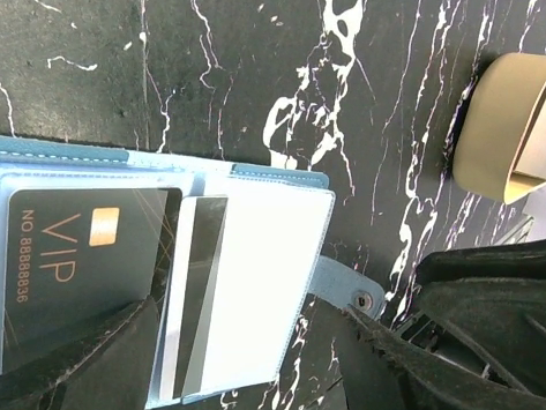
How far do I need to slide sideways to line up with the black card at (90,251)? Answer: 0.042 metres to the left
